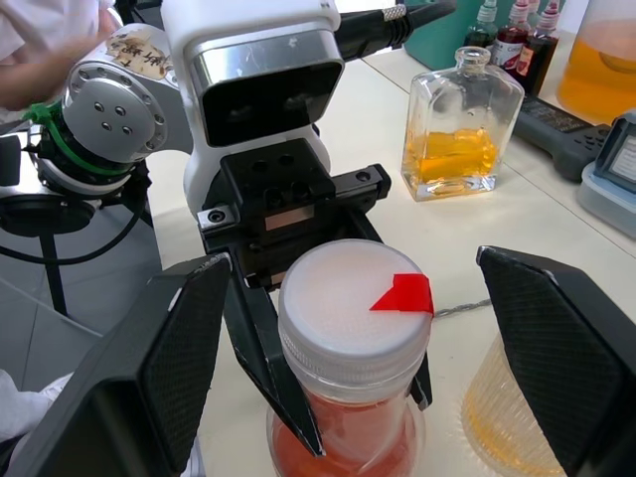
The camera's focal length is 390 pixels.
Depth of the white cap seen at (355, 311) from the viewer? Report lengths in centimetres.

roughly 9.9cm

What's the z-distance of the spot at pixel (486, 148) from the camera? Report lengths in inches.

roughly 14.6in

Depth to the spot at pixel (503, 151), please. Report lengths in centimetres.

roughly 37.9cm

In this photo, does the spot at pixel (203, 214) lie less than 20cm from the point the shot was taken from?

yes

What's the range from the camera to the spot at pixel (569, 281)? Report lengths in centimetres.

roughly 7.2cm

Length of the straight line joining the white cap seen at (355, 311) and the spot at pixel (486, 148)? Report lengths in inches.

roughly 13.0in

